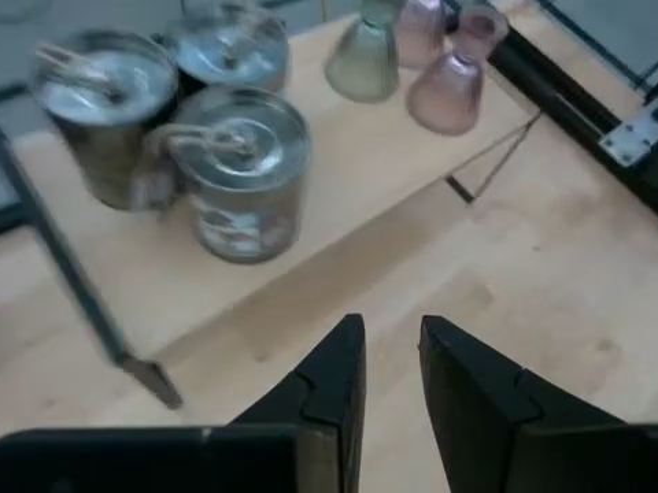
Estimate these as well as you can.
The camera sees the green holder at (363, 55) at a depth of 37.4 cm.
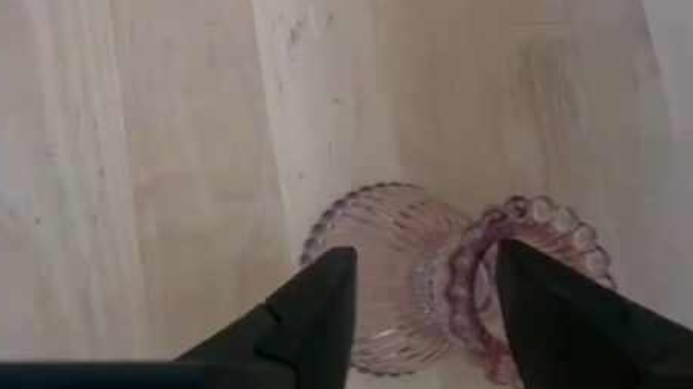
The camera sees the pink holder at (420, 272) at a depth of 16.3 cm.
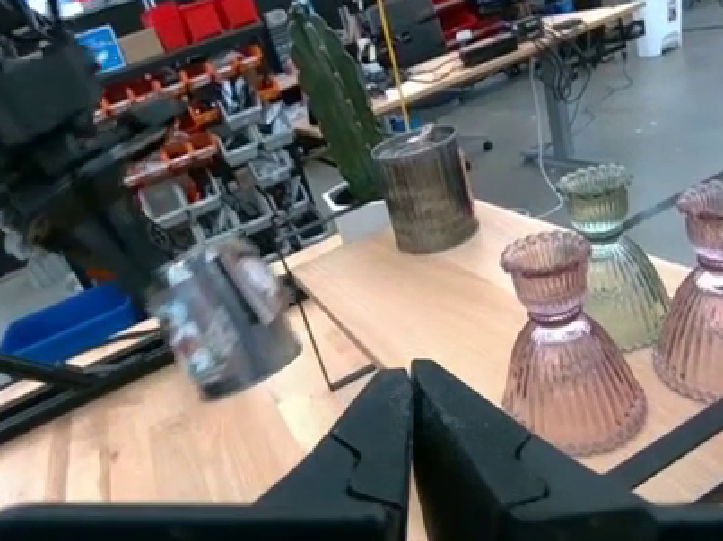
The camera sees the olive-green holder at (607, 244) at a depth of 32.7 cm.
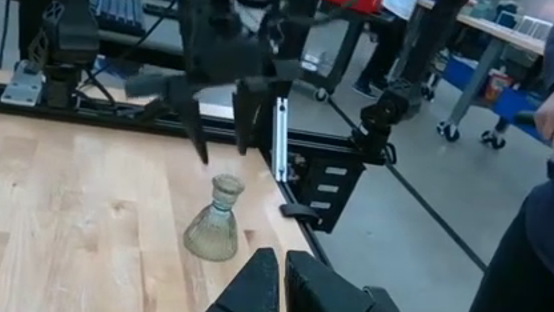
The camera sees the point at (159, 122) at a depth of 75.0 cm.
